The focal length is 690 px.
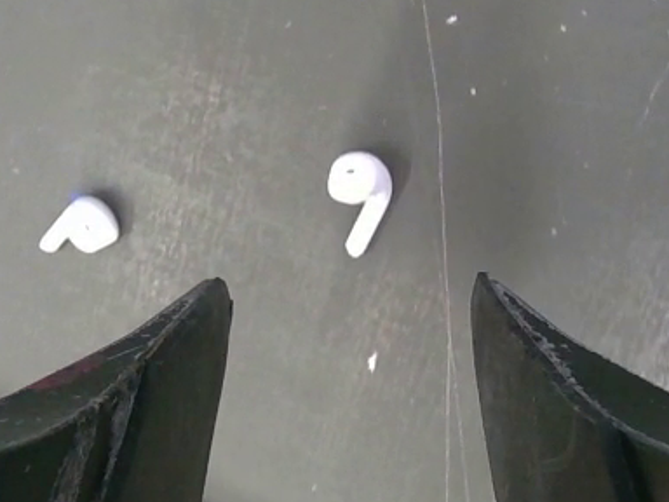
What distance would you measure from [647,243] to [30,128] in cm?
19.7

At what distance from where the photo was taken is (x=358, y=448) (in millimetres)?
228

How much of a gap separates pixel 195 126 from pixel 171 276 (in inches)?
2.01

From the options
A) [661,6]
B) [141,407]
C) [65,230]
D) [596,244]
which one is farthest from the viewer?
[65,230]

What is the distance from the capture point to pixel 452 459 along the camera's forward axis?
0.219m

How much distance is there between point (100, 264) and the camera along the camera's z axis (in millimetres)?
236

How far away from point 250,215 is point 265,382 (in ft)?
0.186

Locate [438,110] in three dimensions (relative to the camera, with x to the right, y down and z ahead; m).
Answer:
(0.030, -0.040, 0.191)

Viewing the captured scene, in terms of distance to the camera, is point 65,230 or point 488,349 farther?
point 65,230

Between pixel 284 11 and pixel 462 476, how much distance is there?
0.154m

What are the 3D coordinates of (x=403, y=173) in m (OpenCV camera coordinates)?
(0.020, -0.023, 0.199)

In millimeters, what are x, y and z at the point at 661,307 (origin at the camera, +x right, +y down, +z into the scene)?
(92, 16, 189)

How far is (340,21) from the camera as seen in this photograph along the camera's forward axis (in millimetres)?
192

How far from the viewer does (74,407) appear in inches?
3.28

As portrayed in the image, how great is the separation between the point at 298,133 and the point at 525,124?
0.218 ft

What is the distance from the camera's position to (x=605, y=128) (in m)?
0.180

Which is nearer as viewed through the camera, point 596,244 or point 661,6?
point 661,6

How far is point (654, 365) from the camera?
0.194 m

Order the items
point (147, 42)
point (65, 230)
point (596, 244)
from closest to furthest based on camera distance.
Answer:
1. point (596, 244)
2. point (147, 42)
3. point (65, 230)

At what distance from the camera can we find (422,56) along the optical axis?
7.42 inches

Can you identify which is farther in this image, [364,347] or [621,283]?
[364,347]

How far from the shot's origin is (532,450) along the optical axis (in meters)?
0.098
